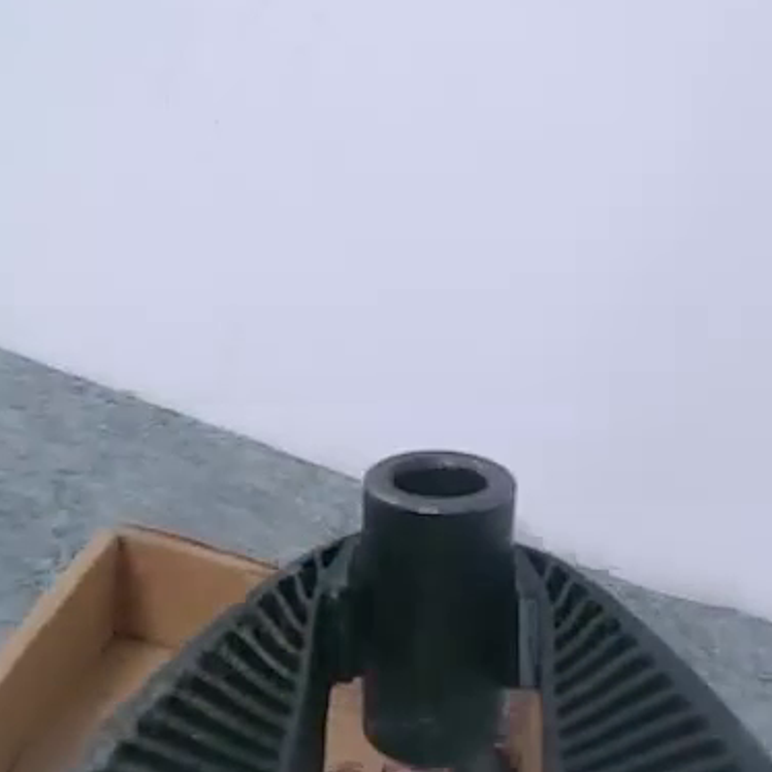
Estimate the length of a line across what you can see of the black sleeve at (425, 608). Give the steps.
Physical span ≈ 2.0 cm
Opposite edges: (360, 608), (517, 608)
Span in the image = 517 − 360 = 157 px
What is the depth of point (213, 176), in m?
0.398
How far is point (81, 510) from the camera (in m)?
0.349
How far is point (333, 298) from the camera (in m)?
0.412
